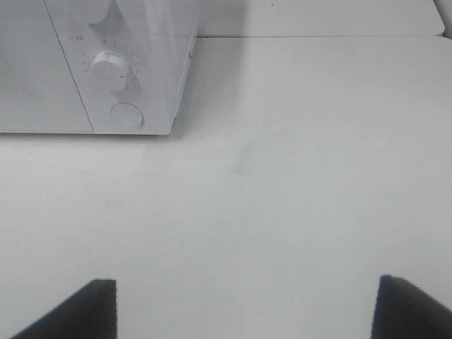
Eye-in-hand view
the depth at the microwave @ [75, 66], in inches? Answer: Around 18.2in.
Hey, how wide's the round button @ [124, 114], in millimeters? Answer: Around 36mm.
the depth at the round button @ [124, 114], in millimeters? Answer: Around 506mm.
